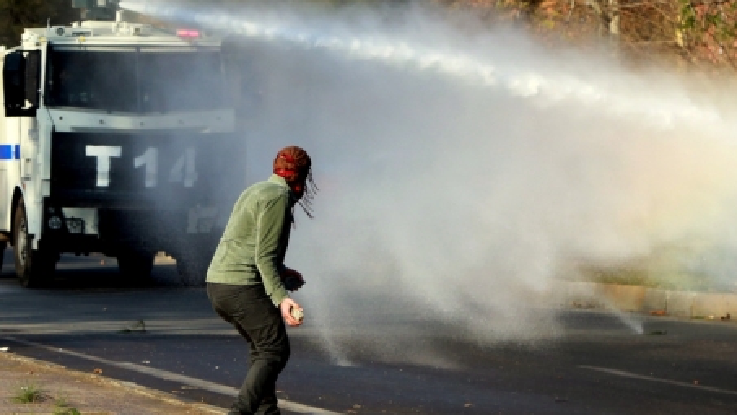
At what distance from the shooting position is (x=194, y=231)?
2202 centimetres

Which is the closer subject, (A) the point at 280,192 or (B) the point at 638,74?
(A) the point at 280,192

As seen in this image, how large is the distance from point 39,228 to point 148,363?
26.5 feet

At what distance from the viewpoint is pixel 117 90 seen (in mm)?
21732

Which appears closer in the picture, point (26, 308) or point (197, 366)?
point (197, 366)

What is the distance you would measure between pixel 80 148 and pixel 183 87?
136 cm

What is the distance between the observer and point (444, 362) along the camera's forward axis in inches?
559

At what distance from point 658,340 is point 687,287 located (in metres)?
4.19

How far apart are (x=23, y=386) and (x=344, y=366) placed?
2809 millimetres

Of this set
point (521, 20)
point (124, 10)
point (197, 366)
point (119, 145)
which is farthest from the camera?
point (521, 20)

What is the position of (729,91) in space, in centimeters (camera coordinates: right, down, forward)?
(410, -131, 2193)

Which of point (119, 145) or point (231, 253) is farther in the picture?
point (119, 145)

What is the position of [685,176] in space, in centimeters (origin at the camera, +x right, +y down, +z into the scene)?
(350, -34, 2132)

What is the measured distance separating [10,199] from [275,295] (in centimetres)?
1411

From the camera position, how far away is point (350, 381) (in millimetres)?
12871

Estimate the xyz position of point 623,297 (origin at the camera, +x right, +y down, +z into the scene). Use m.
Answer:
(2.71, 0.95, 20.54)

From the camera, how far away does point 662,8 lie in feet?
110

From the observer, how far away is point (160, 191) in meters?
21.8

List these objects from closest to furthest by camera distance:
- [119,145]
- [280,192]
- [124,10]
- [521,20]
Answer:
[280,192] < [119,145] < [124,10] < [521,20]

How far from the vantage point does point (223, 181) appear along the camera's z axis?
72.1ft

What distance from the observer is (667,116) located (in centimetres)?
2089

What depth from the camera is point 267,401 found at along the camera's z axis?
959cm

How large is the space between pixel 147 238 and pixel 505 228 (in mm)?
4765
